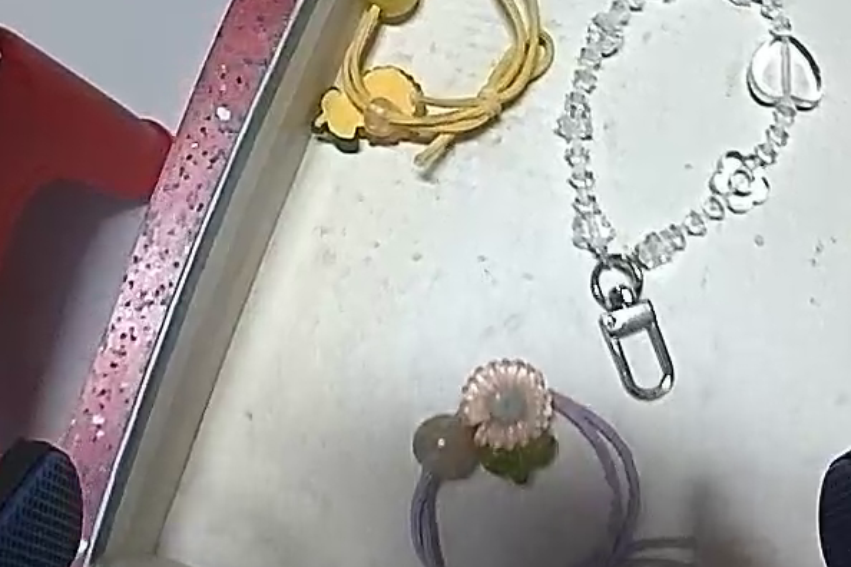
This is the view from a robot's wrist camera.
Q1. Based on this photo, what's the distance between the shallow white tray at (344, 287) and the flower at (503, 403)? Use a full sentence.
A1. Measured in 3D, the distance from the shallow white tray at (344, 287) to the flower at (503, 403) is 4.6 cm.

Q2. Could you tell me whether the flower at (503, 403) would fit into a gap 0.9 cm wide? Write 1 for yes and 0 for no.
A2. 0

